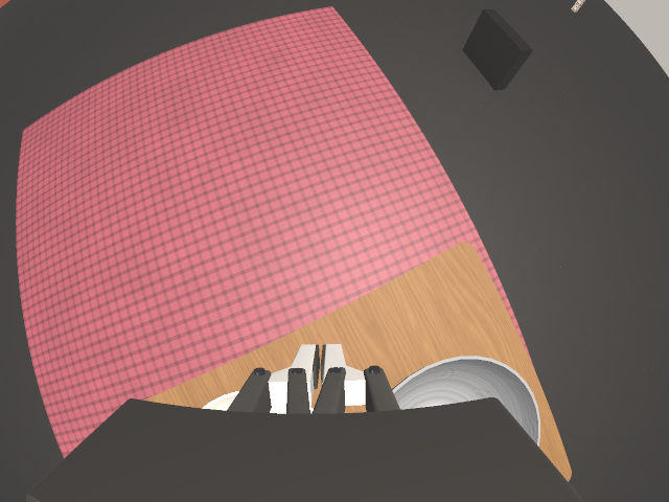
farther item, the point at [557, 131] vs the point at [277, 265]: the point at [557, 131]
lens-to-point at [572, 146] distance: 130.4 cm
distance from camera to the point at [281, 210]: 36.5 cm
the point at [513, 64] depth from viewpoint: 113.8 cm
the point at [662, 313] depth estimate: 112.2 cm
